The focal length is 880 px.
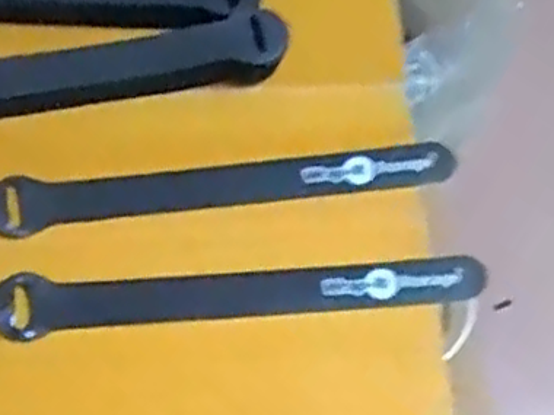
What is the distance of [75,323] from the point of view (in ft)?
1.170

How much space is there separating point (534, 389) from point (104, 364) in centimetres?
103.9

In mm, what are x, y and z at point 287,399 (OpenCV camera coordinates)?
(4, 78, 348)

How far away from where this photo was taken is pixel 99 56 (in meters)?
0.388

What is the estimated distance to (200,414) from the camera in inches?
13.49

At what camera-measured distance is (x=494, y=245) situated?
49.51 inches

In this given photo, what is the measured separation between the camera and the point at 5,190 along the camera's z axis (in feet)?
1.239

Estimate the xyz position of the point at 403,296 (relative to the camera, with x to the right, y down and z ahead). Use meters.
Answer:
(0.053, 0.038, 0.369)

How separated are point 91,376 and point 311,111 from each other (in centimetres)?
15.0

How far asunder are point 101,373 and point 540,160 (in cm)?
103.0

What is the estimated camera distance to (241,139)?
1.271ft

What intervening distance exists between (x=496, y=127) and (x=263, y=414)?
0.986 m

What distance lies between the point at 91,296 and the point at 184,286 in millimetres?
39

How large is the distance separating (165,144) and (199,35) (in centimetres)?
5.1

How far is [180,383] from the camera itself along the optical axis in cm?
34.7

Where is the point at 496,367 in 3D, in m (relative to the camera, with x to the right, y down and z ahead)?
(0.319, 0.235, 1.273)

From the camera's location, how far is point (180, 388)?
0.346m

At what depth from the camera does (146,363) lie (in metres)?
0.352
